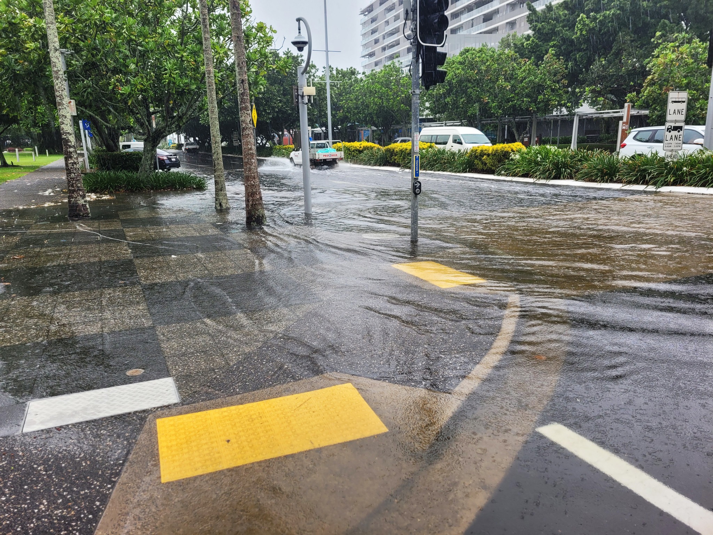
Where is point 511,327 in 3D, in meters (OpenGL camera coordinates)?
(1.44, -0.55, -5.03)

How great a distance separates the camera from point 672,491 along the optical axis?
270cm

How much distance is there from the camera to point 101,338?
16.5ft

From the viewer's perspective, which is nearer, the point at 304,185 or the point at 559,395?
the point at 559,395

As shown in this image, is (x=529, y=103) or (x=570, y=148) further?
(x=529, y=103)

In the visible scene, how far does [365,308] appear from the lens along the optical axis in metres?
5.64

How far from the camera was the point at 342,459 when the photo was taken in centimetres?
305

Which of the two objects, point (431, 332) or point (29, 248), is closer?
point (431, 332)

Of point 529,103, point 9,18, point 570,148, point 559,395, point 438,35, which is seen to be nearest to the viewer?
point 559,395

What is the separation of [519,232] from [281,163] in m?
30.2

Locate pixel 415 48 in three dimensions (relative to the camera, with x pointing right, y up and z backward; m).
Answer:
(0.88, 3.27, -8.14)

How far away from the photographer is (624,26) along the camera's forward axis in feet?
136

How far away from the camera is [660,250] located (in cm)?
812

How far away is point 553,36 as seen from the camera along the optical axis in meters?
45.8

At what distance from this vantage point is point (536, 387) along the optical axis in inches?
151

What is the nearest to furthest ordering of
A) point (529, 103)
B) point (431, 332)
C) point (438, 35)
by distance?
point (431, 332) → point (438, 35) → point (529, 103)

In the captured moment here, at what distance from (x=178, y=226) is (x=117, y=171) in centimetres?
1211

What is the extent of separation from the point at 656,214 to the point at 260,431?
10852 mm

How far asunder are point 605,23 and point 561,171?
29219 mm

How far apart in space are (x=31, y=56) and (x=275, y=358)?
1831 cm

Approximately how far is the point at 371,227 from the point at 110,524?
8.79 meters

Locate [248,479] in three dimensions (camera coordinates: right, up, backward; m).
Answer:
(-0.57, -1.13, -2.89)

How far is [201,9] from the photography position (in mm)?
12031
